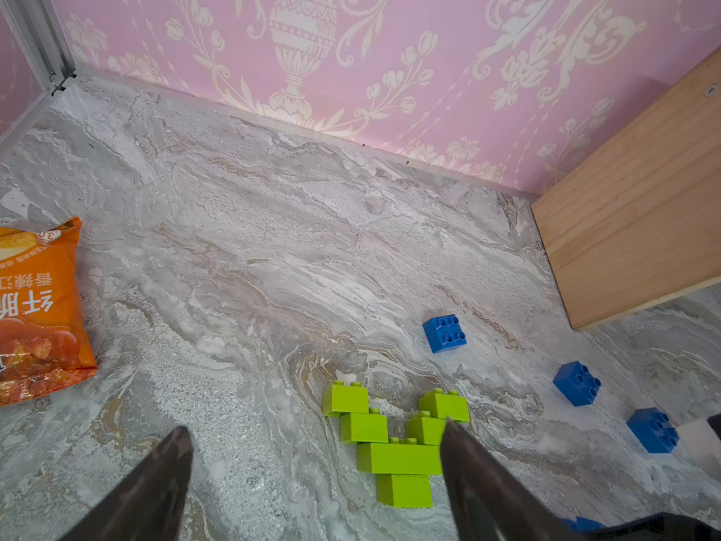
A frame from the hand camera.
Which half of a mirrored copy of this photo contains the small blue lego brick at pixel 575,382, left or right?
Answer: left
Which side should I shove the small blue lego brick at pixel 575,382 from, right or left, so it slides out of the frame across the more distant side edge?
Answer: right
